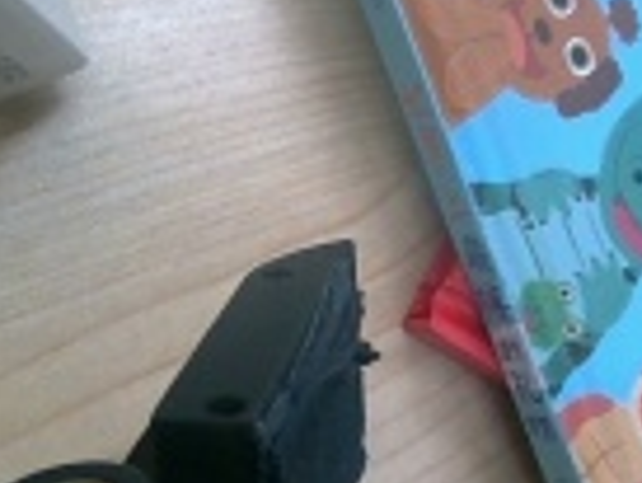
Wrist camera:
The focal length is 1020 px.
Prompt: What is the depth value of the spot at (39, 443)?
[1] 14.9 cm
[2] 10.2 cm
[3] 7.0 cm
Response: 1

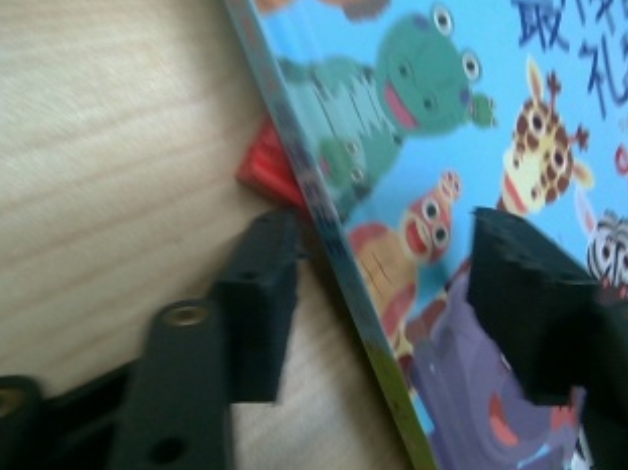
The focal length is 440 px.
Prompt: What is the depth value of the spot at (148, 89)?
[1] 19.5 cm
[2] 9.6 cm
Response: 2

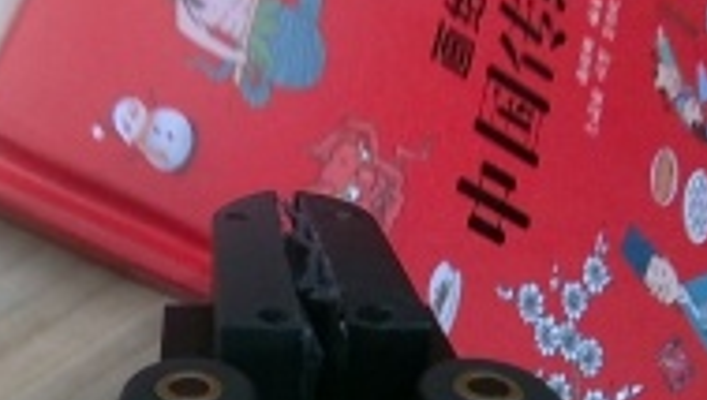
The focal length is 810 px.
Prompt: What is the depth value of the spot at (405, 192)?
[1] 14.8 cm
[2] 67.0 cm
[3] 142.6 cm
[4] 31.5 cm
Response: 1

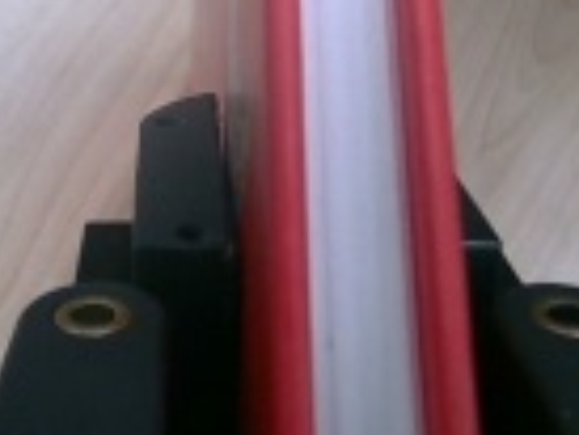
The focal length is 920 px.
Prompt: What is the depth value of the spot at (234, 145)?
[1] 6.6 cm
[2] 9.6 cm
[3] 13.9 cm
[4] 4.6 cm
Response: 2

